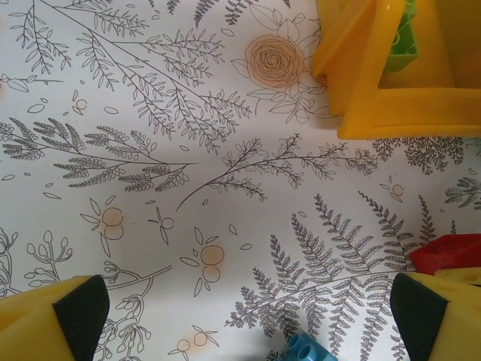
Relative to the end effector, the red brick located at (447, 253) falls on the right.
Distance from the claw tips to the lime brick located at (403, 42) is estimated at 184 millimeters.
In the gripper frame, the vertical correction needed to align with the blue brick located at (304, 348) is 63 millimeters down.
